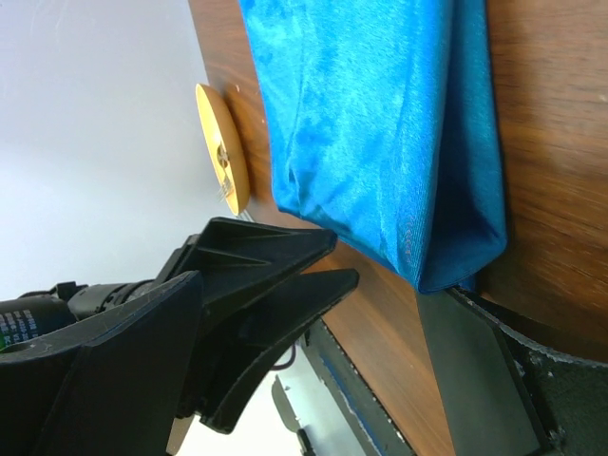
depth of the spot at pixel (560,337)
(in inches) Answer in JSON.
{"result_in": 3.2}

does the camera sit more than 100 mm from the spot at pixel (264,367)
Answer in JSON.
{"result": true}

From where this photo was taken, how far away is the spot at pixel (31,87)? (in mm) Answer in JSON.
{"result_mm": 548}

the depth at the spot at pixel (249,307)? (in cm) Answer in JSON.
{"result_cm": 24.2}

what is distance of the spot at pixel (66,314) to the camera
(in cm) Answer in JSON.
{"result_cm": 23.0}

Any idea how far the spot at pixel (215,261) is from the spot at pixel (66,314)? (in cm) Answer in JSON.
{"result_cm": 10.2}

